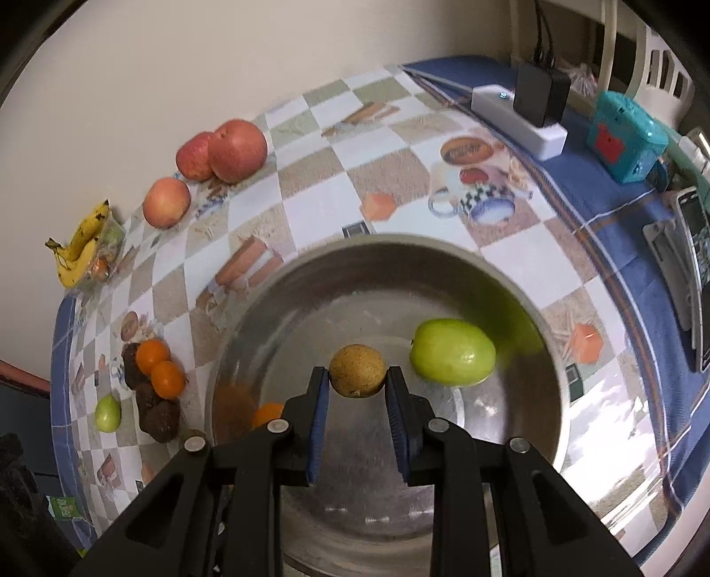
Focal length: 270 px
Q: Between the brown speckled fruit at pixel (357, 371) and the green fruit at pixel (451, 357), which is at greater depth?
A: green fruit
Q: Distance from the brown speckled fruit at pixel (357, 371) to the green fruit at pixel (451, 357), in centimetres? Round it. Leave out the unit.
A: 5
